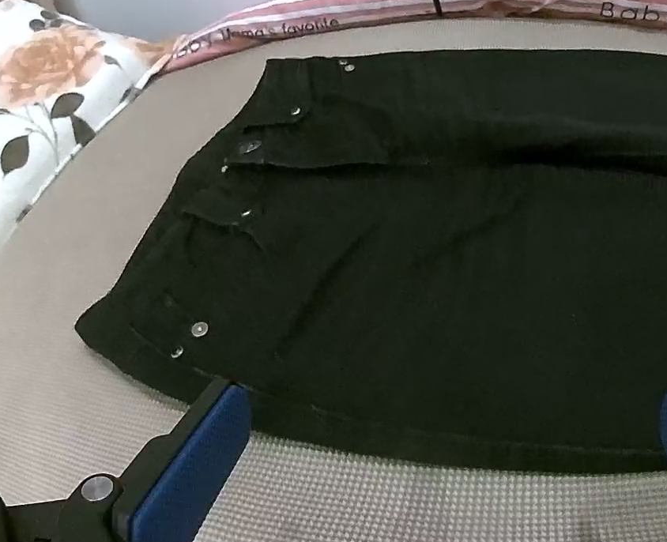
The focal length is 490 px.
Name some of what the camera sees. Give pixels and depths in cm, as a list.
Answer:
- black pants [531, 261]: 24.2 cm

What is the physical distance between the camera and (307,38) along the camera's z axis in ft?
1.82

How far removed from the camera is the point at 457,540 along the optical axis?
0.542ft

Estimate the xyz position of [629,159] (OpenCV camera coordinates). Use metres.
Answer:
(0.188, -0.072, 0.267)

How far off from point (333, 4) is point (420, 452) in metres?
0.51

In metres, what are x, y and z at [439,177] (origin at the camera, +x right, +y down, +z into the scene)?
(0.067, -0.060, 0.303)

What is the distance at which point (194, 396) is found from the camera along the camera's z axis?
0.24 metres

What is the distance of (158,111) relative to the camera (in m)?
0.53

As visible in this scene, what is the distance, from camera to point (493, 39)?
44.1 centimetres

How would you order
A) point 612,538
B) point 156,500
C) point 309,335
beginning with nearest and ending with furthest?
point 156,500, point 612,538, point 309,335

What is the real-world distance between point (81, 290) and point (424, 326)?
0.864 feet

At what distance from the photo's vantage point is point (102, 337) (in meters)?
0.28

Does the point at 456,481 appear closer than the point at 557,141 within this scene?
Yes

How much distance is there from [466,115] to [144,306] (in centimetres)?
24.9

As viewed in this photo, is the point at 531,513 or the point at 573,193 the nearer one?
the point at 531,513

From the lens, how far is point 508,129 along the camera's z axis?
299 millimetres

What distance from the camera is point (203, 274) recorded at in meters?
0.30

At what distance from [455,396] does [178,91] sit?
20.15 inches
